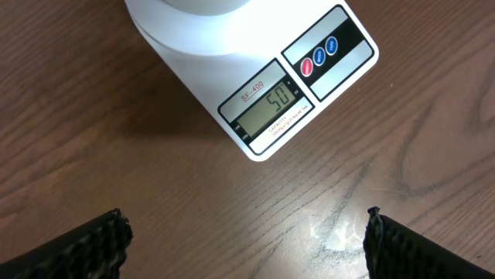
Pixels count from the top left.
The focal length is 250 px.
**How long do you think the display is, in cm? Number only.**
5

**Determine whether the display is narrower than 4 cm.**
Yes

**How far is the scale from where the picture was taken, in cm? Number only.**
21

**Estimate the distance between the camera and the display. In cm, please. Number only.**
22

